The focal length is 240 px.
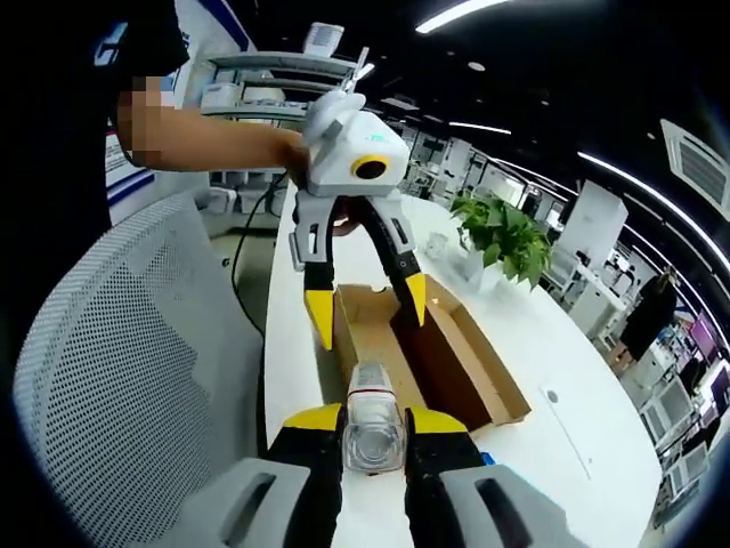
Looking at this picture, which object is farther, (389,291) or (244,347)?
(389,291)

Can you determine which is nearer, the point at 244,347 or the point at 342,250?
the point at 244,347

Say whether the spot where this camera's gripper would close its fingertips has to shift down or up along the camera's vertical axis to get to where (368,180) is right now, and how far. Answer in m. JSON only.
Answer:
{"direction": "up", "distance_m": 0.142}

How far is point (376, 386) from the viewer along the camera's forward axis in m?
0.130

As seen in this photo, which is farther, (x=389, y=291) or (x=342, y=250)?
(x=342, y=250)

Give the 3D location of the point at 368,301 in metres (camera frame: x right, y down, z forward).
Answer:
(-0.011, 0.014, 0.441)

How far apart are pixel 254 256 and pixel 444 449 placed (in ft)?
7.382

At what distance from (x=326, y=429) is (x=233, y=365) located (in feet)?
0.865

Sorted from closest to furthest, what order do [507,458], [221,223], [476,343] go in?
[507,458], [476,343], [221,223]

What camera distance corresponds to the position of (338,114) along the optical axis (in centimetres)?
13.5

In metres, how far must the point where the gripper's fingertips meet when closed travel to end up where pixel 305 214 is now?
0.151

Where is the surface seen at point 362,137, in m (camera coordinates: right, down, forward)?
(-0.009, -0.104, 0.136)

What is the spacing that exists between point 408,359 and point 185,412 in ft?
1.197

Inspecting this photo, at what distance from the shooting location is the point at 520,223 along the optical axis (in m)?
0.586

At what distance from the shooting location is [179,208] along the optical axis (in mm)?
181

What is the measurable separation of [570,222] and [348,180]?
19.360 feet

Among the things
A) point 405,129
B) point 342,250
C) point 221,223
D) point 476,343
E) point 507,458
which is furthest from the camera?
point 405,129

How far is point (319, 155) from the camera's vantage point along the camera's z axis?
15.0 cm

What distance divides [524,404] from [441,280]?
45.6 centimetres

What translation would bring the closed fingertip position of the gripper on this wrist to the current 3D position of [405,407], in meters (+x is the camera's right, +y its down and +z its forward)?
(0.036, 0.121, 0.218)

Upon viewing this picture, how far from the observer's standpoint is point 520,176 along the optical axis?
4.859 metres

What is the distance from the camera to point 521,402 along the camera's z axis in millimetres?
354

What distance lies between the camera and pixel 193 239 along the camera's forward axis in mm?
209

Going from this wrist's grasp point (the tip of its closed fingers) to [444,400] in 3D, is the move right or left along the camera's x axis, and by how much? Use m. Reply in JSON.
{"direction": "right", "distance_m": 0.097}

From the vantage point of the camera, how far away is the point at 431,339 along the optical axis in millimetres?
396

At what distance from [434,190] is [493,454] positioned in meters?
5.929

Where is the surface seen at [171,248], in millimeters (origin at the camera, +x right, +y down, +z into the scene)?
(-202, -46, 173)
